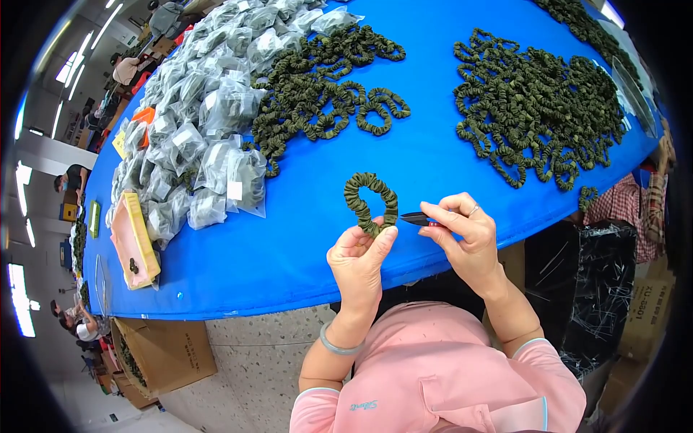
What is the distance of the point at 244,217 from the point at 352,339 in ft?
0.983

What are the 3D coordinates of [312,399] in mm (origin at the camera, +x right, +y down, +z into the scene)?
(-45, 248, 227)

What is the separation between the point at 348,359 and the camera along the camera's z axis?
1.017 feet

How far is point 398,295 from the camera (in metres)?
0.498

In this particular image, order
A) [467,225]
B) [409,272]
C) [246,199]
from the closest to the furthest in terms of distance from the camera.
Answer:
1. [467,225]
2. [409,272]
3. [246,199]

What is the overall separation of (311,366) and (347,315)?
5.83 inches

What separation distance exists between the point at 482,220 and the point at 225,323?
1640mm

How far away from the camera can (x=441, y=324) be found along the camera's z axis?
33.4 cm

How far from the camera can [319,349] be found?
1.010 feet

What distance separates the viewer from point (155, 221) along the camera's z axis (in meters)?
0.407

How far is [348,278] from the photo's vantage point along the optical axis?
251 mm

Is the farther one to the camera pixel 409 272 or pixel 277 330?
pixel 277 330

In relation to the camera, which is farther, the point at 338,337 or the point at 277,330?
the point at 277,330

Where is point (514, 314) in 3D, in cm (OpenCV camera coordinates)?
(25.2, 14.1, 23.4)

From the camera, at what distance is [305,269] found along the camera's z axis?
370mm

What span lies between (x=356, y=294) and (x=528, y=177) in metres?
0.363

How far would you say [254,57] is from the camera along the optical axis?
40.8cm

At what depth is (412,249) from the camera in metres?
0.338

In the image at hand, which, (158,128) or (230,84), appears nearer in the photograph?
(230,84)

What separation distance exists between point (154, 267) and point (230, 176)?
344 mm

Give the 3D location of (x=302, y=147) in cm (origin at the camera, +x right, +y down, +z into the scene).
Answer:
(-8.3, -14.0, 40.8)

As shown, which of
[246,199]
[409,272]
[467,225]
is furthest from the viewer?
[246,199]

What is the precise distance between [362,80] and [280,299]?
0.466 meters
